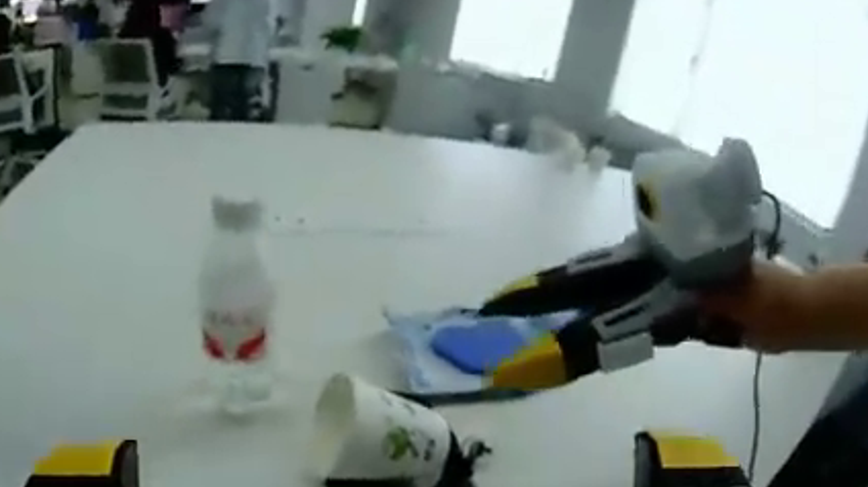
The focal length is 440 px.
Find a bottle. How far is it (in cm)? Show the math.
Pixel: (236, 289)
Opposite edges: (201, 304), (271, 304)
Size in pixels = 271 - 201 = 70 px
True size: about 4.6 cm
Depth = focal length * true size / size in pixels = 440 * 4.6 / 70 = 28.9 cm
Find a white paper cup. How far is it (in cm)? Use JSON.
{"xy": [373, 436], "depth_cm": 25.0}
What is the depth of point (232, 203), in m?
0.245
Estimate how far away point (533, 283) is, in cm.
29.1
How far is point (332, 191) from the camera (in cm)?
74.3
